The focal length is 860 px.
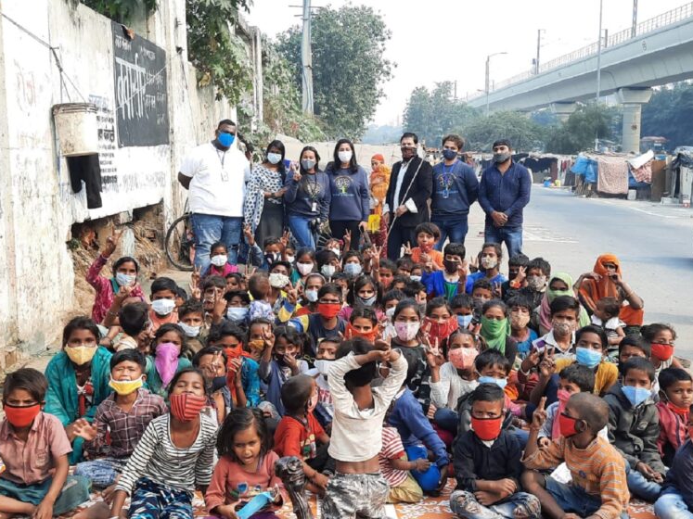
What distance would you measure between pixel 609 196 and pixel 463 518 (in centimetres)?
3102

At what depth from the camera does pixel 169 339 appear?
202 inches

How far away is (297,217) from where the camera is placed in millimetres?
9265

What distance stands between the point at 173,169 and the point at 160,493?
8238 mm

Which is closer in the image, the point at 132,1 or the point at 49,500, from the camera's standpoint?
the point at 49,500

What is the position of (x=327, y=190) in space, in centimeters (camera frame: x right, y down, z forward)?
(-20, -74, 921)

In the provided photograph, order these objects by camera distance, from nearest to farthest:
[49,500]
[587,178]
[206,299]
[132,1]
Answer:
[49,500]
[206,299]
[132,1]
[587,178]

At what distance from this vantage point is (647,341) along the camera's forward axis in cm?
549

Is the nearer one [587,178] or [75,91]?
[75,91]

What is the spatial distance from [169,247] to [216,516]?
7808mm

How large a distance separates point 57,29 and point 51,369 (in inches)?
162

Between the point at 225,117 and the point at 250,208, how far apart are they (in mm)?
6353

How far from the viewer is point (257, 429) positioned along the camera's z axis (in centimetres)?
399

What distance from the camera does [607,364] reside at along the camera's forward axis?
5164mm

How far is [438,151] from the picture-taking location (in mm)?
22206

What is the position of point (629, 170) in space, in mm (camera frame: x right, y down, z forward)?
(10921, -3419, 32866)

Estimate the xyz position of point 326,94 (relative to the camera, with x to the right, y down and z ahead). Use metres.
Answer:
(-0.81, -6.58, 34.20)

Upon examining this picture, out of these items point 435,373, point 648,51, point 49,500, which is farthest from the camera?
point 648,51

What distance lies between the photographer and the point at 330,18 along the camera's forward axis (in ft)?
109

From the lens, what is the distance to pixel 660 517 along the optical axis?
4313 millimetres

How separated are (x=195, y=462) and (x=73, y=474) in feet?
2.83

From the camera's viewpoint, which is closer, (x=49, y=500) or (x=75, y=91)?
(x=49, y=500)

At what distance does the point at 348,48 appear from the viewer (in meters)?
33.3
